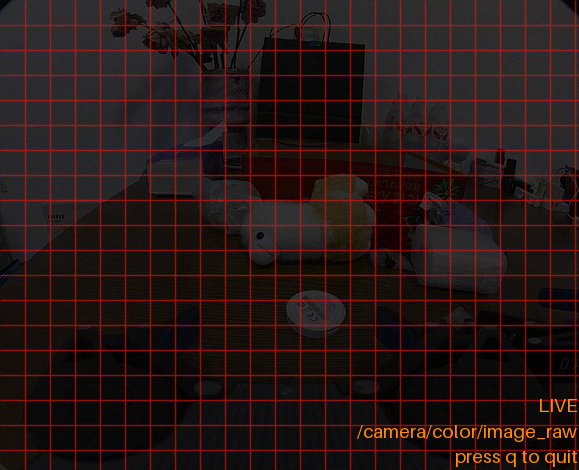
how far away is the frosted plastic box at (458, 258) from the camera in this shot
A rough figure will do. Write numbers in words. Eight inches.
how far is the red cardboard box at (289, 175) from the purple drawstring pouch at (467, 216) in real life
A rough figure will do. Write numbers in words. Nine inches.
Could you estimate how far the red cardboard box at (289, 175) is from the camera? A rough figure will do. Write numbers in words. Thirteen inches.
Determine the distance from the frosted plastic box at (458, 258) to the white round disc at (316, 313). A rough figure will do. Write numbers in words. Five inches.
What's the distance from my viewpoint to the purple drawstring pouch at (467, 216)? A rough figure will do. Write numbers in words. Twelve inches.
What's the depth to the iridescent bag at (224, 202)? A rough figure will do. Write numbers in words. Ten inches.
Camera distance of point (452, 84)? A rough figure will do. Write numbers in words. Twenty-five inches.
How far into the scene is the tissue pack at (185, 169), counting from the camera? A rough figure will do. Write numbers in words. Fifteen inches.
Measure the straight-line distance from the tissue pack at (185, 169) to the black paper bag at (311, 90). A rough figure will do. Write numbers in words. Fifteen inches.
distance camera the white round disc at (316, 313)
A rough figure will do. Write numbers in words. Seven inches.
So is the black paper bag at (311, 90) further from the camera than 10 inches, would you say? Yes.
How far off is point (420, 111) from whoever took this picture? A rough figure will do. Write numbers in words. Twenty-six inches.
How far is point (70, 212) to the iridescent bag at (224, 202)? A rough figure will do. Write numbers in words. Forty-one inches.
